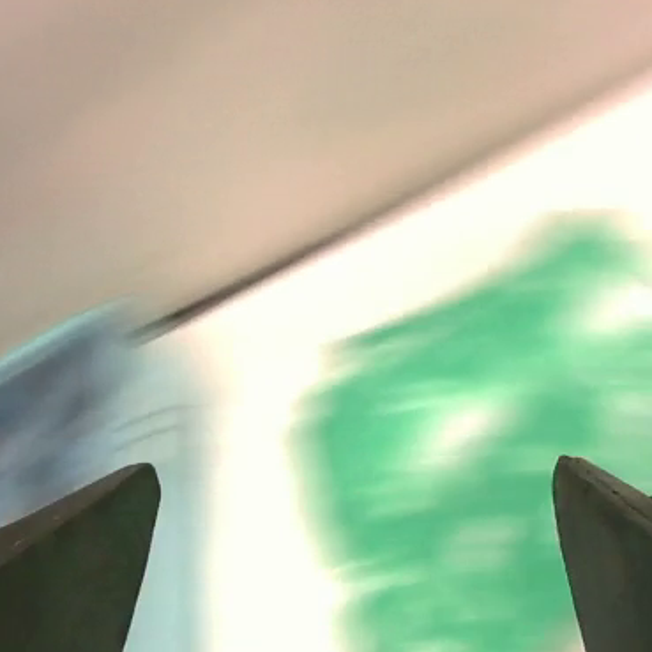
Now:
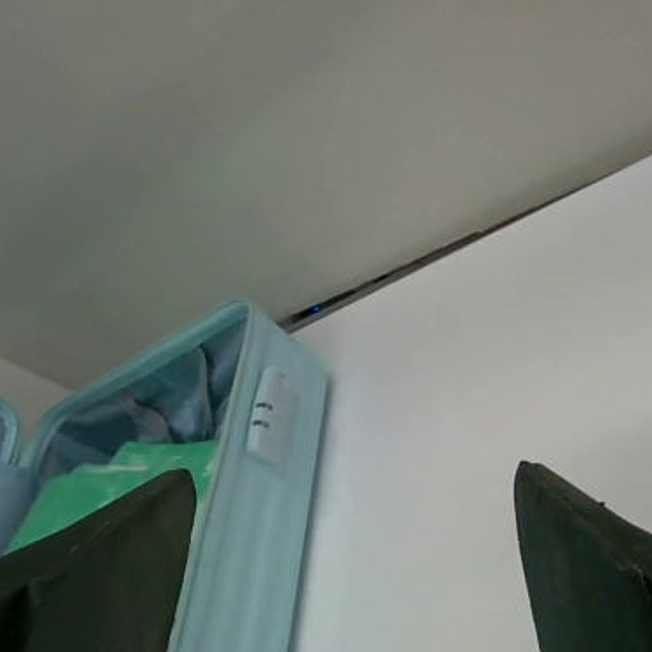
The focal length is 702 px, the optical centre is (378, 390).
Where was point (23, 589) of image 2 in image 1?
on the gripper
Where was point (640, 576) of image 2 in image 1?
on the gripper
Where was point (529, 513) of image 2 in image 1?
on the gripper
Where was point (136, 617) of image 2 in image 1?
on the gripper
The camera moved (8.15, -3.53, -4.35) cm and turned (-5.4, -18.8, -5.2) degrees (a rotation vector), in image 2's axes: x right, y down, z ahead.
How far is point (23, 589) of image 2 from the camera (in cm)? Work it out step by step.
Same point in image 1: it moves with the camera, so can't triangulate
Estimated depth ≈ 8.3 cm
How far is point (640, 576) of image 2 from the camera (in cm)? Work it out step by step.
Same point in image 1: it moves with the camera, so can't triangulate
Estimated depth ≈ 8.5 cm
